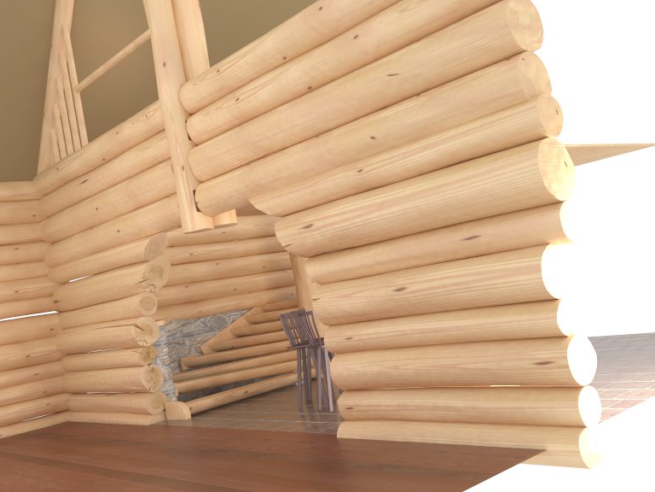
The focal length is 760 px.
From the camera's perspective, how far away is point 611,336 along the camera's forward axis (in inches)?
472

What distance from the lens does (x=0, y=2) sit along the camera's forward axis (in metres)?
12.1

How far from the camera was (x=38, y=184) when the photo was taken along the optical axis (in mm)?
13729

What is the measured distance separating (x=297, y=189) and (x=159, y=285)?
4.18m

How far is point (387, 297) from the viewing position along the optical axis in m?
7.26

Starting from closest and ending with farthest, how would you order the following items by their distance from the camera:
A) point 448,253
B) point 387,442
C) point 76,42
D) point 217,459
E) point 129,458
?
point 448,253 → point 387,442 → point 217,459 → point 129,458 → point 76,42

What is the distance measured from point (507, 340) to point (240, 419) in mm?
5008

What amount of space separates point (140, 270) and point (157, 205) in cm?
127

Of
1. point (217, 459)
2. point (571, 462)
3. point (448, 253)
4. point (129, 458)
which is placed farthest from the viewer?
point (129, 458)

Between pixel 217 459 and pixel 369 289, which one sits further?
pixel 217 459

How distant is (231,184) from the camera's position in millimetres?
9119

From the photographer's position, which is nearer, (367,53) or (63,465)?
(367,53)

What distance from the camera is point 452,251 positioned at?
679cm

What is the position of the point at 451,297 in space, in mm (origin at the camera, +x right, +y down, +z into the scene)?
(1106, 460, 6695)

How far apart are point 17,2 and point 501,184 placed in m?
9.36

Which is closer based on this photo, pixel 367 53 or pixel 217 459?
pixel 367 53

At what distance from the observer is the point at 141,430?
11015 millimetres

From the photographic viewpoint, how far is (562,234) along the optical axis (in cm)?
594

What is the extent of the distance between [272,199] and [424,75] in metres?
2.56

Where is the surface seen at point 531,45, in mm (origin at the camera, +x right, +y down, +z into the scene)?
(1666, -1630, 6184)

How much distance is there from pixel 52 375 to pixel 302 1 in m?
8.72

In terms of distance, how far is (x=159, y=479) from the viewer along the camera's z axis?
7481 millimetres

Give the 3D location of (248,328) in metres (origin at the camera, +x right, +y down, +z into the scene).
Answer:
(-1.45, 1.52, 13.92)
